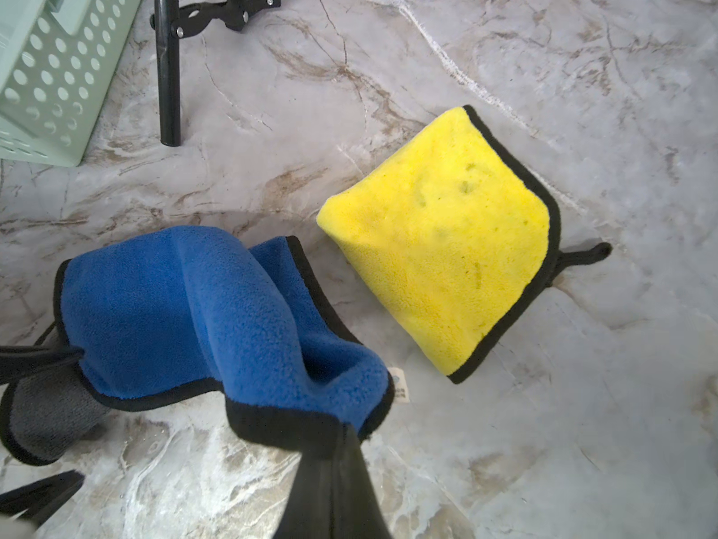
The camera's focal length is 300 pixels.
Find which of the spot at (338, 111) and the spot at (104, 517) lies farther from the camera. Format: JSON
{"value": "spot at (338, 111)"}

Depth check: which is nearer the camera, the spot at (458, 326) or the spot at (254, 183)? Format: JSON
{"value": "spot at (458, 326)"}

Along the viewing direction, how far away is the spot at (645, 72) (cm)? Format: JSON
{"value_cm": 31.1}

Q: distance between the spot at (645, 72) and the spot at (254, 183) (cm)? Format: JSON
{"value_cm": 38.2}

Distance of the spot at (458, 326) relative to the spot at (468, 182) (cm)? Format: JSON
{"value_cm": 10.7}

How far off is the spot at (111, 89) from the spot at (104, 517) (cm)? Format: JSON
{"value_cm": 33.7}

What's the depth to the spot at (111, 89) (cm)? Format: JSON
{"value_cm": 27.0}

